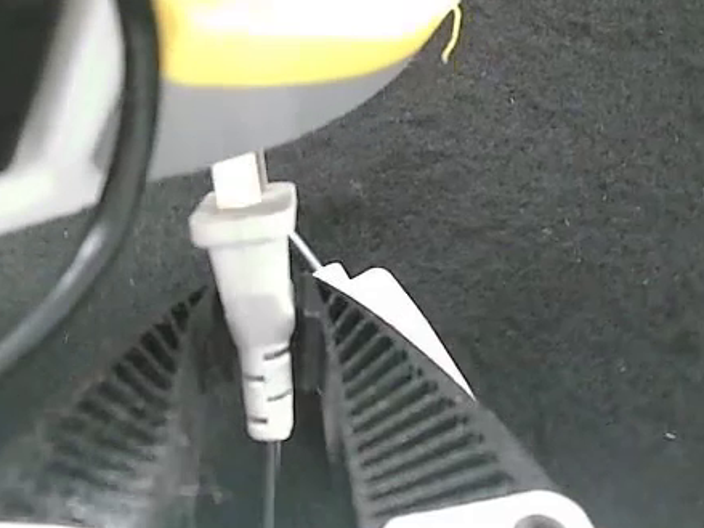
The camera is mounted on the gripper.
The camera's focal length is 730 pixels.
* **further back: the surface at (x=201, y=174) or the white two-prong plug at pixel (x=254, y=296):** the surface at (x=201, y=174)
